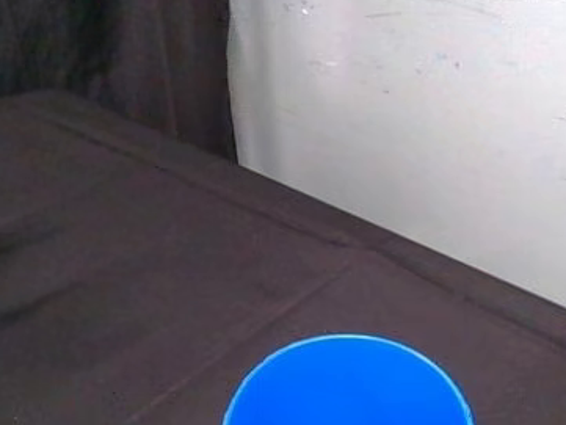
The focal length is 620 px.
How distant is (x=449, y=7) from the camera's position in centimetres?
68.2

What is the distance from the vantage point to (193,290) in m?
0.45

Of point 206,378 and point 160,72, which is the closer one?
point 206,378

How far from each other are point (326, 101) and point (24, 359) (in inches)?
23.16

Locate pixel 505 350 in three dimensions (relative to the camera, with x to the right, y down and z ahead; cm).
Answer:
(13.9, 8.6, 37.5)

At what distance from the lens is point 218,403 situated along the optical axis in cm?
35.7

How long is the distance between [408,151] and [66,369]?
539mm

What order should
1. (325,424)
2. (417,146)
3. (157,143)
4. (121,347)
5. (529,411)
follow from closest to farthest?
(325,424)
(529,411)
(121,347)
(157,143)
(417,146)

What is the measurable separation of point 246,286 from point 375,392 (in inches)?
11.11

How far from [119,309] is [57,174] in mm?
245

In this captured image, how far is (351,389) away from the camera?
0.18 metres

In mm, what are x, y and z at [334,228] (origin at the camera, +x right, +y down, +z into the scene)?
(43, 13, 510)

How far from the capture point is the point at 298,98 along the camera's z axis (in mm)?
923

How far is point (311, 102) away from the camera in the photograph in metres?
0.91

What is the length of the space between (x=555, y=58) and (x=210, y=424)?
49.3 cm

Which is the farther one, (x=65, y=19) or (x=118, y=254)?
(x=65, y=19)

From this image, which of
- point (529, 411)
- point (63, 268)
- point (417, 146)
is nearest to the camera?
point (529, 411)

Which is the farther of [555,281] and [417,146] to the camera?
[417,146]

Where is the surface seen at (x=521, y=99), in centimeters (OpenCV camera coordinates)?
(25.3, -11.9, 65.5)

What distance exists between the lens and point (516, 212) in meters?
0.71

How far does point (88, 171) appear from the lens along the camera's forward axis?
2.074ft

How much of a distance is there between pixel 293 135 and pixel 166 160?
1.167 ft

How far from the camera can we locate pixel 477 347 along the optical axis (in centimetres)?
38.0
